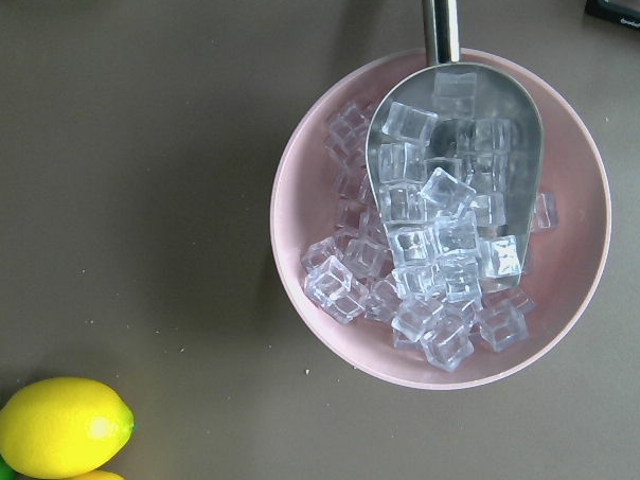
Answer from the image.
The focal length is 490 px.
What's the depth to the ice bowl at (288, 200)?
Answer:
30.6 centimeters
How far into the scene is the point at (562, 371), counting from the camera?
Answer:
38.2 centimeters
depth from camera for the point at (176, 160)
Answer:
37.8 centimeters
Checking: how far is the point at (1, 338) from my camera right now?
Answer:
38.0 centimeters
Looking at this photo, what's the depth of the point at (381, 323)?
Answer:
33.3 centimeters
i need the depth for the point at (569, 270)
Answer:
30.7 centimeters
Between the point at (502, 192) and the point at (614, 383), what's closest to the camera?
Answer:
the point at (502, 192)
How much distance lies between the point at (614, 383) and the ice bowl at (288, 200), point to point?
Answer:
29.6 centimeters
